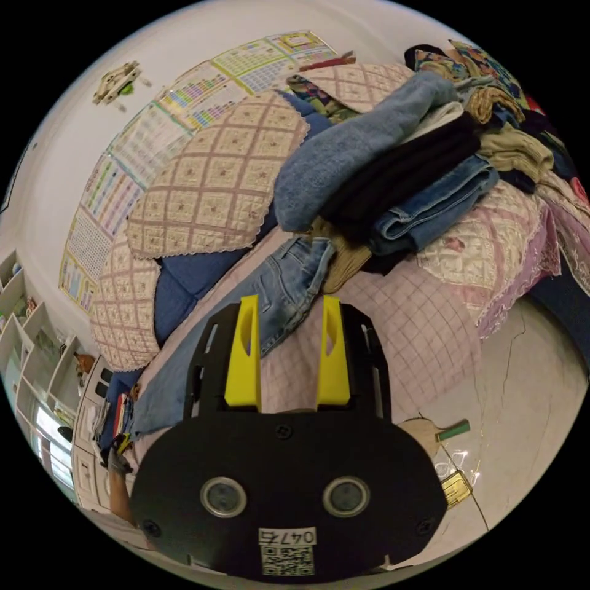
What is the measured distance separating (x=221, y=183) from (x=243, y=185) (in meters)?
0.100

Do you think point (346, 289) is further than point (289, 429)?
Yes

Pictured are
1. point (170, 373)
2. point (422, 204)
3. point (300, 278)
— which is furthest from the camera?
point (170, 373)

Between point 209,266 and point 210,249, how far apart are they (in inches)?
3.17

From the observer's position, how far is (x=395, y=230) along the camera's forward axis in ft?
0.611

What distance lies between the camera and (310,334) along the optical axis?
0.269 metres

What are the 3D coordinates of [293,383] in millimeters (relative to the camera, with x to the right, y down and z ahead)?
(-1, 123, 238)

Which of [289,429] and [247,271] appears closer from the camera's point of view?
[289,429]

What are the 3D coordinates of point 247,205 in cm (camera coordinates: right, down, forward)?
(-18.2, -36.5, 60.6)

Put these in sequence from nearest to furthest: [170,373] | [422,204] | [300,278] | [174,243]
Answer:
[422,204] → [300,278] → [170,373] → [174,243]

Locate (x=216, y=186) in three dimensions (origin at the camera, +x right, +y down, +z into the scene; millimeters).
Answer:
(-320, -462, 582)

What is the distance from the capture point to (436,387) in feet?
0.448

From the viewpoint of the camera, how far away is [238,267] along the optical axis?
664mm

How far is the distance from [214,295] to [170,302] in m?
0.331

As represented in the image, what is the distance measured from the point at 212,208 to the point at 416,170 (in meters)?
0.696

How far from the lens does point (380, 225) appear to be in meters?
0.192

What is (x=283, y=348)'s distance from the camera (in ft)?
0.934

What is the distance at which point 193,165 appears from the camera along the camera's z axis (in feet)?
1.797

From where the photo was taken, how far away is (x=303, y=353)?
0.259 meters

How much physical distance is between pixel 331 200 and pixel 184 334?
0.768 meters

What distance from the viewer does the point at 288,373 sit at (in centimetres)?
25.3

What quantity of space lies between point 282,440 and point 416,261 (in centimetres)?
28.3

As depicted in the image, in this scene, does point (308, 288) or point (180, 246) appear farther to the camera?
point (180, 246)
